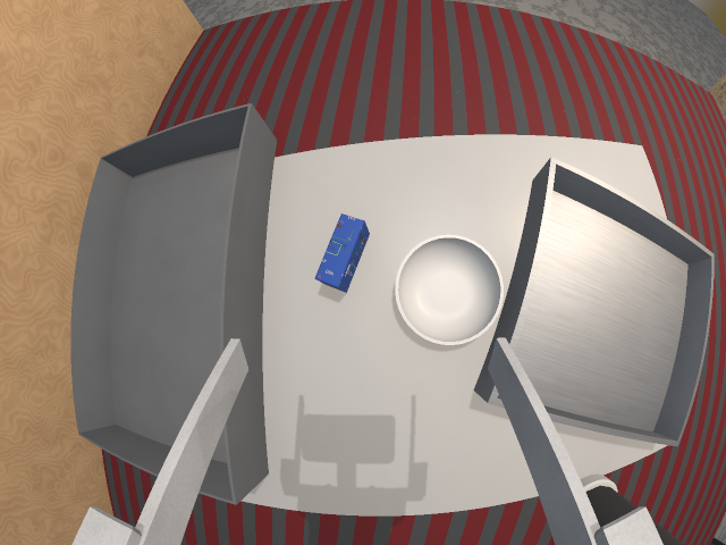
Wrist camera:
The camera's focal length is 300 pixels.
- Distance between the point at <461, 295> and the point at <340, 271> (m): 0.120
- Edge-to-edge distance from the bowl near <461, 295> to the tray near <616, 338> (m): 0.010
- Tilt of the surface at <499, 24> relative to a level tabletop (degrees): 0
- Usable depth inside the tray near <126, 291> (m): 0.074
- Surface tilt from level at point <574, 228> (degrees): 0
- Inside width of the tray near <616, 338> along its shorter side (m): 0.227
